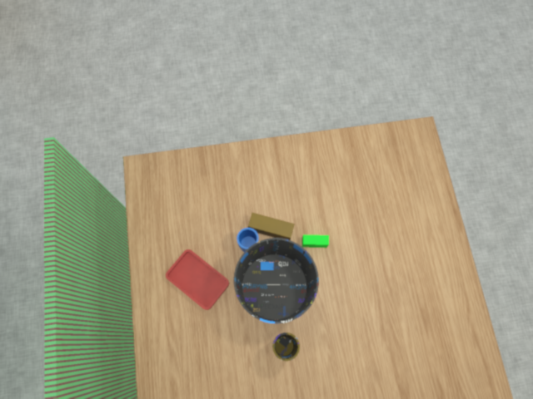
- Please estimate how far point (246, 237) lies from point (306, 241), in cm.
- around 13.3 cm
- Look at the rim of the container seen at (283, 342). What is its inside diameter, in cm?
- around 4.4 cm
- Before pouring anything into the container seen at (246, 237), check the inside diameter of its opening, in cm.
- around 3.7 cm
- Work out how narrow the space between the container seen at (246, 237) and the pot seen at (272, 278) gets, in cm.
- around 0.8 cm
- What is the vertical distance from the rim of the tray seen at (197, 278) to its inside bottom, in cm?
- around 0.9 cm
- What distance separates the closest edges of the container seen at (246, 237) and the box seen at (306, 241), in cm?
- around 9.4 cm
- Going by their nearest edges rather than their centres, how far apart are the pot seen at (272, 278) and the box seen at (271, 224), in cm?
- around 2.8 cm
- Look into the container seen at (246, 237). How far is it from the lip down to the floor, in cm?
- around 5.7 cm
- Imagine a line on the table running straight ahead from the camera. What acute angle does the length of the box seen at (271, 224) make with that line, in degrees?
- around 77°
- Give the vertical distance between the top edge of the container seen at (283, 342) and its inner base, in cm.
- around 8.4 cm
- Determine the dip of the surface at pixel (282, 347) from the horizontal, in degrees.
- around 0°
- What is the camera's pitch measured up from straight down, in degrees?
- around 17°
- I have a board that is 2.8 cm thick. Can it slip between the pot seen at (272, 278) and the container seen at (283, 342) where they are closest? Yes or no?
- no
